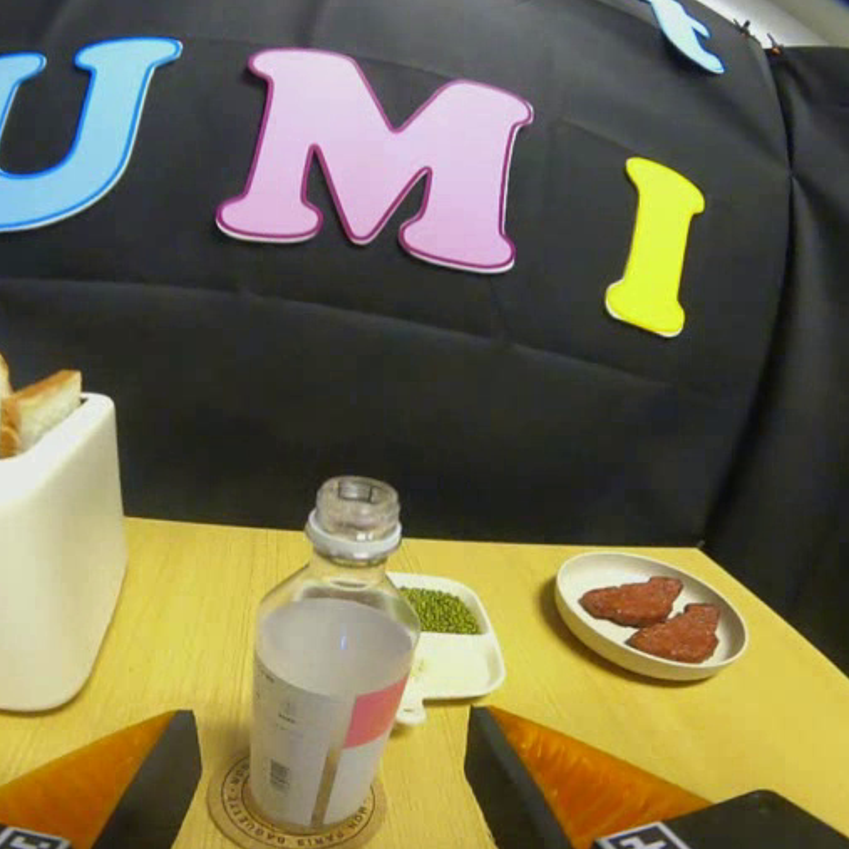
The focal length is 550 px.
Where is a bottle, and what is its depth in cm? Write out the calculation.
Position in the image: (330, 677)
Edges: (253, 651), (415, 661)
Span in the image = sqrt((415 - 253)**2 + (661 - 651)**2) = 162 px
Actual span ~ 5.4 cm
Depth = focal length * actual span / span in the image = 550 * 5.4 / 162 = 18.3 cm
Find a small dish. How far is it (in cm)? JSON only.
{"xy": [468, 657], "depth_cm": 37.7}
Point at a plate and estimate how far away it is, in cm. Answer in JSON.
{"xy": [652, 615], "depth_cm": 44.3}
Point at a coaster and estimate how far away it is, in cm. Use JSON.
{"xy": [293, 831], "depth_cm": 21.8}
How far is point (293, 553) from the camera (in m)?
0.513
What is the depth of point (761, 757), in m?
0.278
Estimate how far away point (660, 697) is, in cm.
35.5
